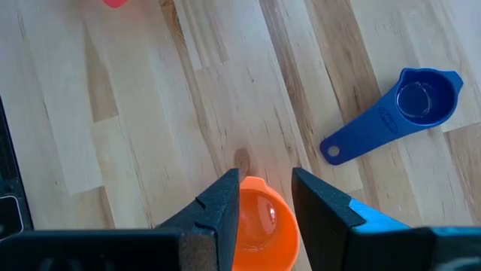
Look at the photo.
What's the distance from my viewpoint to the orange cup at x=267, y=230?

Approx. 9.7 in.

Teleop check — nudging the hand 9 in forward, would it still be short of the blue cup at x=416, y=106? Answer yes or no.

No.

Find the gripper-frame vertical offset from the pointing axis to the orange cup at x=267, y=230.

Down by 4.7 in.

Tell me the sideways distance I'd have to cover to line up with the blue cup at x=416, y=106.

Right by 6.1 in.

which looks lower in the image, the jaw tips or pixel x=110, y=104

The jaw tips.

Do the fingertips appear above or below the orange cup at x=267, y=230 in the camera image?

Above.

